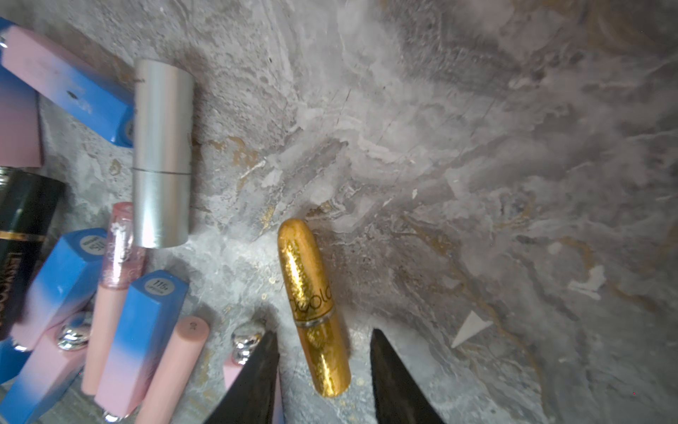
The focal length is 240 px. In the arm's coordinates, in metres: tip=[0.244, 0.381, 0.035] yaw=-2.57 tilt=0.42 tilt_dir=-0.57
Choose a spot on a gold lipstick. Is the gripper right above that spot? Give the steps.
Gold lipstick: at (311, 304)
Spot straight below the gripper: (329, 339)
Offset right in the picture ~ -0.007 m
Offset up in the picture ~ 0.015 m
Picture right, in the arm's axes = (cos(yaw), sin(yaw)) = (cos(-2.57), sin(-2.57)) = (-0.841, -0.541)
Picture up, in the arm's axes = (-sin(yaw), cos(yaw)) = (0.541, -0.841)
Move = offset right * picture right + offset up * picture up = -0.007 * (-0.841, -0.541) + 0.015 * (0.541, -0.841) = (0.014, -0.009) m
Goal = tip + move = (0.244, 0.381) + (0.014, -0.009) = (0.258, 0.372) m
Length of the move = sqrt(0.014**2 + (-0.009)**2) = 0.017 m
Lined up (within 0.02 m)? 0.017 < 0.02, so yes
